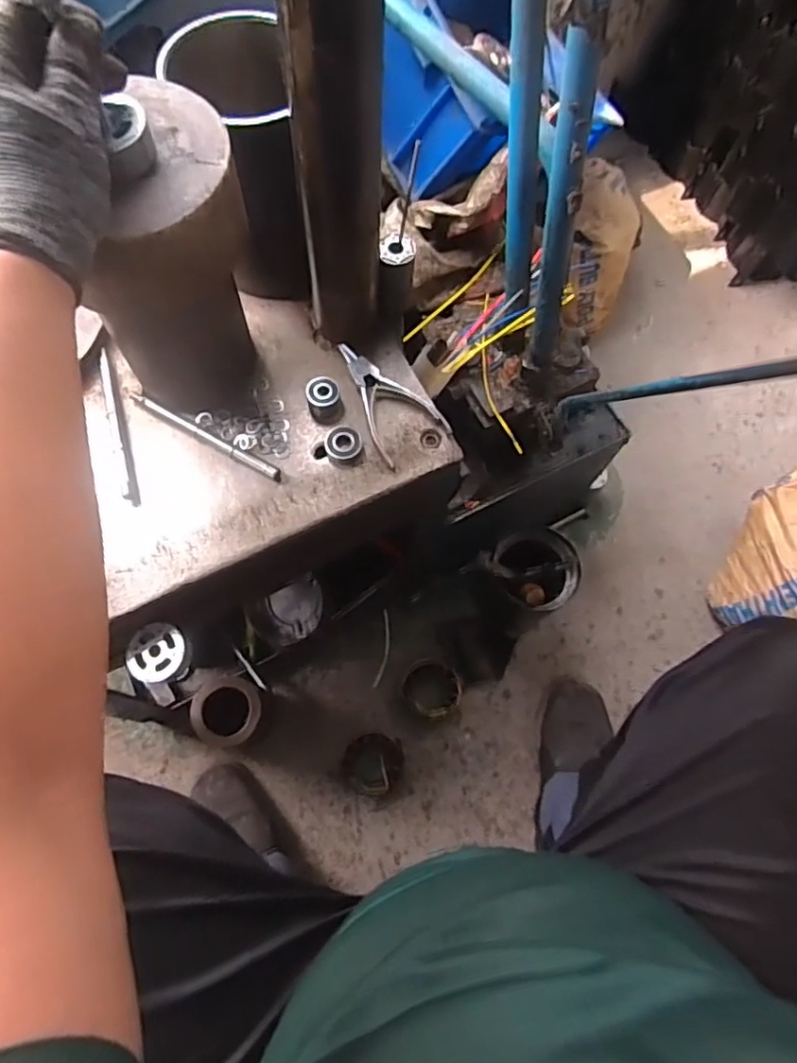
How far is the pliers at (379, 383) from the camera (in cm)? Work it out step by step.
Edge pixels: (337, 346), (451, 435)
Real size parallel to the image plane ~ 13.8 cm
Size in pixels = sqrt((451 - 337)**2 + (435 - 346)**2) = 145 px
Focal length ~ 600 px
Depth = focal length * real size / size in pixels = 600 * 13.8 / 145 = 57.1 cm
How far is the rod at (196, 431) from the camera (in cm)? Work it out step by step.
Edge pixels: (129, 394), (282, 478)
Real size parallel to the image plane ~ 15.9 cm
Size in pixels = sqrt((282 - 129)**2 + (478 - 394)**2) = 175 px
Depth = focal length * real size / size in pixels = 600 * 15.9 / 175 = 54.5 cm
